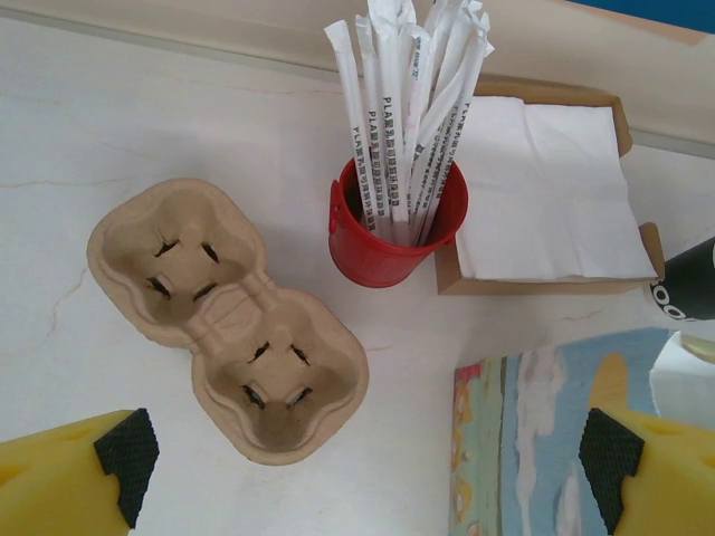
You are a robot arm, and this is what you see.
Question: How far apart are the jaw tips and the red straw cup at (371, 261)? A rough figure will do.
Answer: 26 cm

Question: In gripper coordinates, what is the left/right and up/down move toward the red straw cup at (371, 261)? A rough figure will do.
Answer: right 1 cm; down 8 cm

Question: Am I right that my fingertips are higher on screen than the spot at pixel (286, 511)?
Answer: yes

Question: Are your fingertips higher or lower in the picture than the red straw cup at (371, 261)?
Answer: lower

